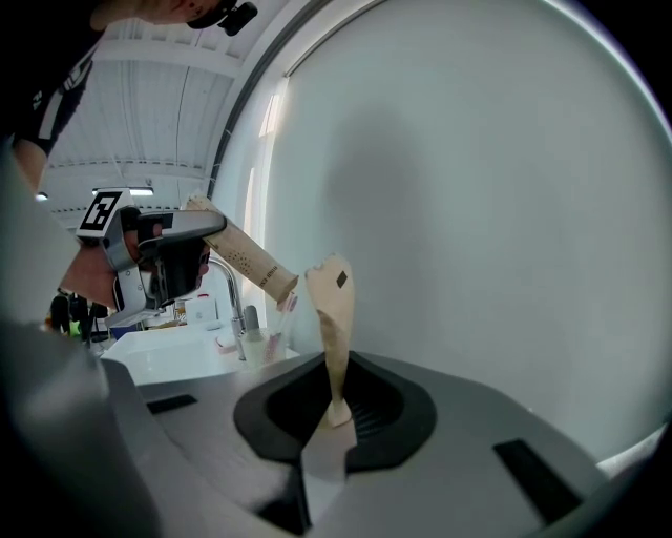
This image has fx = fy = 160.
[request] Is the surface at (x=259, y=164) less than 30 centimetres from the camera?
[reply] nope
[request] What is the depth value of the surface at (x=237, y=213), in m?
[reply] approximately 0.598 metres
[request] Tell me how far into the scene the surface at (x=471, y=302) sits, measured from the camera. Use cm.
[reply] approximately 23.0 centimetres
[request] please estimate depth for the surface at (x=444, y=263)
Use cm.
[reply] approximately 26.1 centimetres
